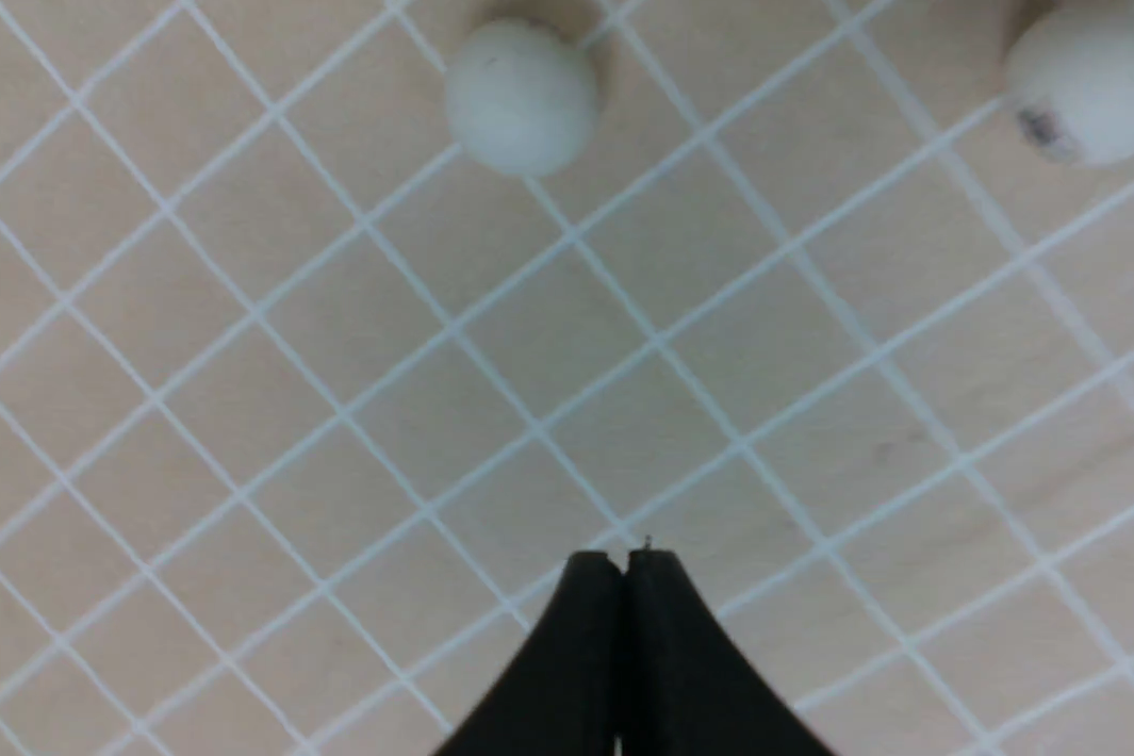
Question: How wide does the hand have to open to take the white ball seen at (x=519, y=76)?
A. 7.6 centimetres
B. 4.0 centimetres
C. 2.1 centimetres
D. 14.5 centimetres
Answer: B

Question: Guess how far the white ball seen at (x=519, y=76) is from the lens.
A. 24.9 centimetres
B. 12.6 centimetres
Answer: A

